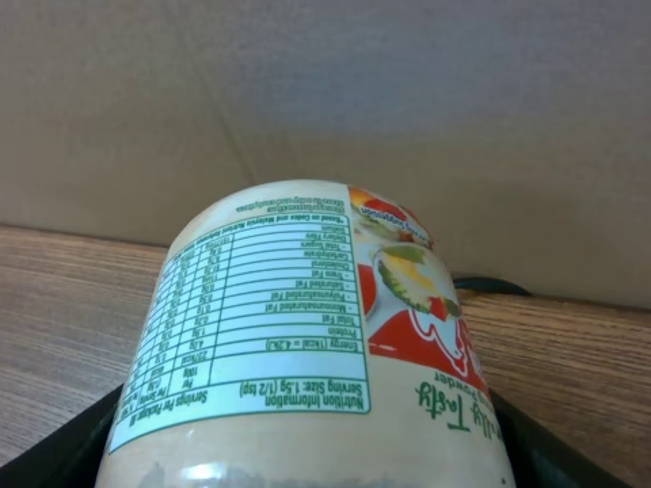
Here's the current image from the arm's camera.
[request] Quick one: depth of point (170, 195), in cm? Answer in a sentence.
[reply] The range from the camera to point (170, 195) is 23.1 cm.
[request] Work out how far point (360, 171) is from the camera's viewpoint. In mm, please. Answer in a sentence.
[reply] Point (360, 171) sits 173 mm from the camera.
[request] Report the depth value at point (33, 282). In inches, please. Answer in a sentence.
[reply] From the viewpoint of this photo, point (33, 282) is 11.5 in away.
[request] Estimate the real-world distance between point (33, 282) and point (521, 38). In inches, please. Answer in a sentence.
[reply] The estimated distance from point (521, 38) to point (33, 282) is 12.5 in.
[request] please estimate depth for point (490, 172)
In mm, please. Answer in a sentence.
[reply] From the viewpoint of this photo, point (490, 172) is 155 mm away.
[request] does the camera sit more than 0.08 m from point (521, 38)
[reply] yes
